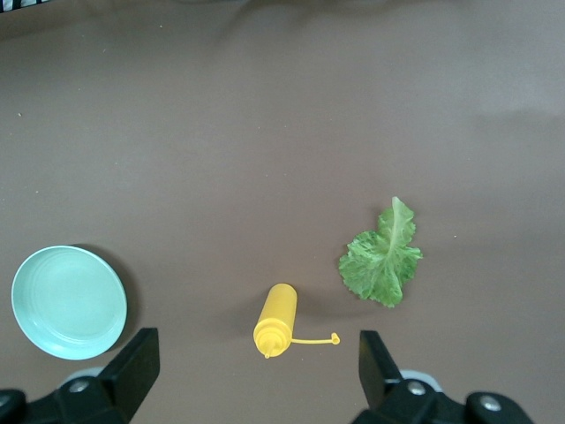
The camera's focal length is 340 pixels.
Switching this landscape shot to portrait by rotating it 90 degrees to the right, is the leaf near [380, 262] above or below the yellow squeeze bottle near [275, 324]?
below

If the yellow squeeze bottle near [275, 324] were knocked directly away from the leaf near [380, 262], would it slide toward the right or left edge of the picture?
left

